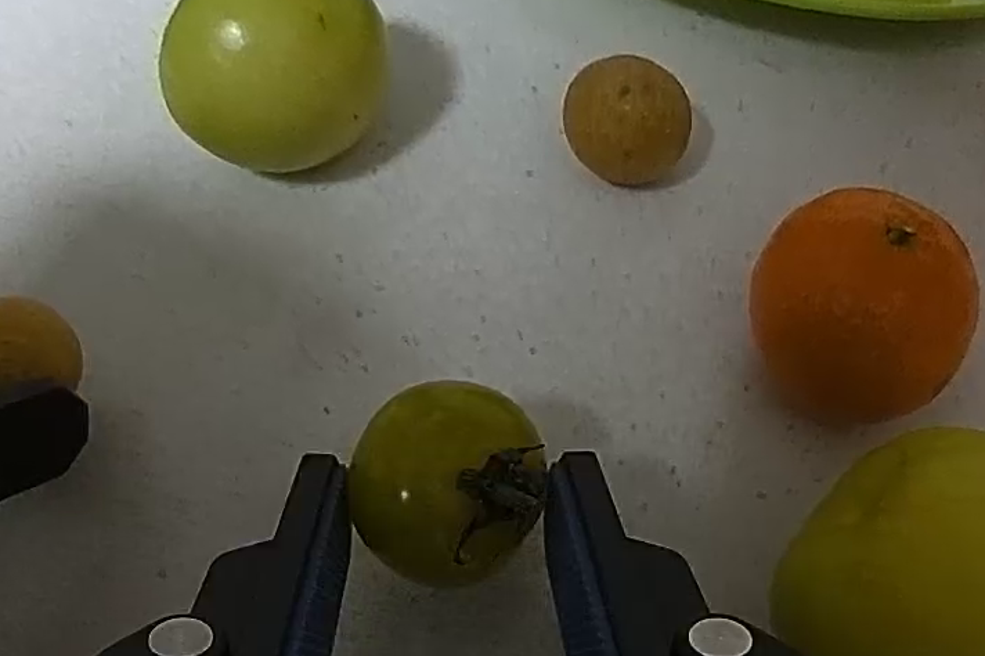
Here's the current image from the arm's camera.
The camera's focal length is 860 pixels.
If you extend the line from the yellow fruit seen at (630,116) through the big yellow-green fruit seen at (945,554) beyond the big yellow-green fruit seen at (945,554), does it keep heading right or left horizontally?
Answer: right
Which way should a virtual pan shift the view, left or right, so that the big yellow-green fruit seen at (945,554) drifts toward the centre?
Answer: right
Which object has less sideways clearance from the picture's right border, the yellow fruit seen at (630,116) or the yellow-green round fruit seen at (277,42)?
Answer: the yellow fruit
Is the strip of image to the left of the yellow-green round fruit seen at (277,42) wider than the strip to its right?
Answer: no
Were the photo printed and hung upside down on a wall, which of the big yellow-green fruit seen at (945,554) or the yellow fruit seen at (630,116) would be seen nearer the ceiling?
Answer: the big yellow-green fruit
First claim: the yellow-green round fruit seen at (277,42) is not nearer the camera than the big yellow-green fruit seen at (945,554). Second claim: the big yellow-green fruit seen at (945,554) is not nearer the camera than the yellow-green round fruit seen at (277,42). Which is accurate, the second claim or the first claim?
Answer: the first claim
